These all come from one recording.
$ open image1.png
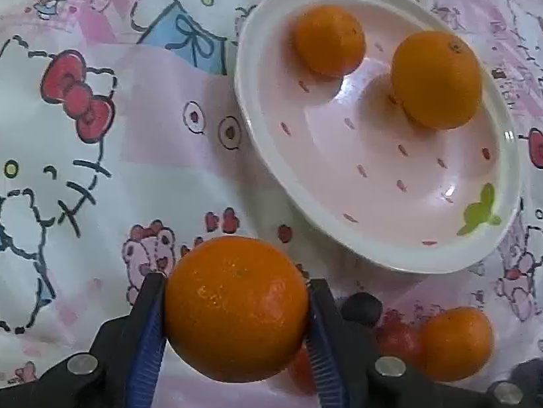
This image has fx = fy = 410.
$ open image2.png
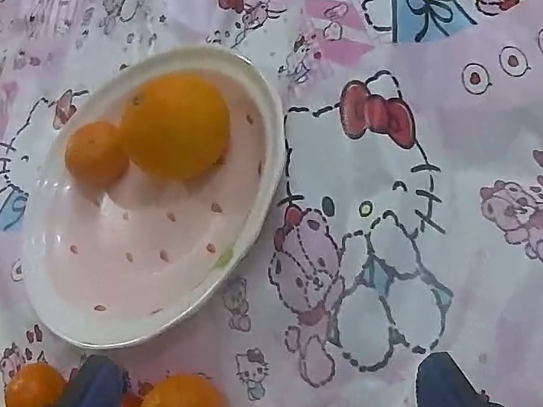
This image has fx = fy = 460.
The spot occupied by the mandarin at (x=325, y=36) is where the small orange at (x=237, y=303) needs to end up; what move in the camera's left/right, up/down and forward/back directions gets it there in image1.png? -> Right 0.051 meters, up 0.113 meters and forward 0.115 meters
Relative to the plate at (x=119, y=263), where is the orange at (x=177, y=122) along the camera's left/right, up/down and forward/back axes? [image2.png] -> Right 0.044 meters, up 0.076 meters and back 0.042 meters
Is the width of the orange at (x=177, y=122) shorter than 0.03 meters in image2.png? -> No
